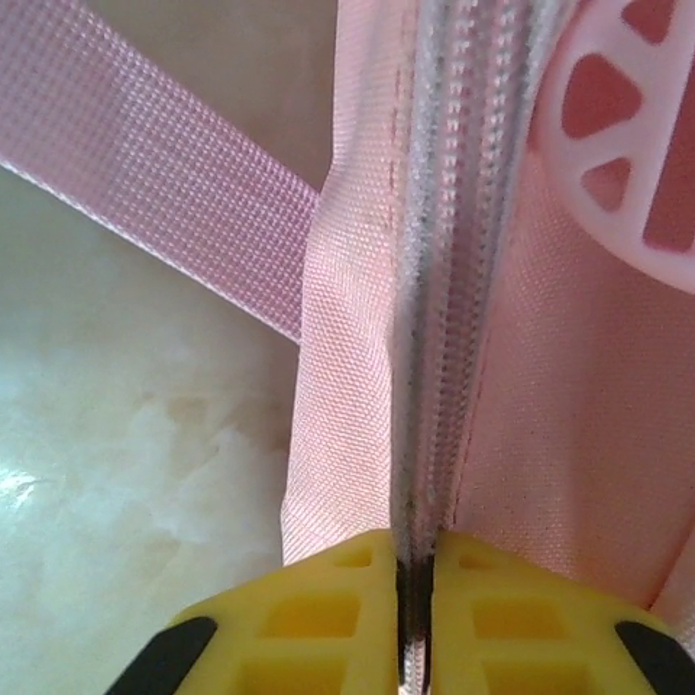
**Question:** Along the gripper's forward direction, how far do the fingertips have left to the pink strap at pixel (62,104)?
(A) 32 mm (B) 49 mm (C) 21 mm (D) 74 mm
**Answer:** C

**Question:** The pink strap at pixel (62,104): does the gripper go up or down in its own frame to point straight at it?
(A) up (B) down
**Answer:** A

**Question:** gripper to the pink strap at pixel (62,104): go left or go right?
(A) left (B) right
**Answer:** A

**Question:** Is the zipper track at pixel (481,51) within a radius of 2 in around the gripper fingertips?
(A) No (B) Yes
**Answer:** A

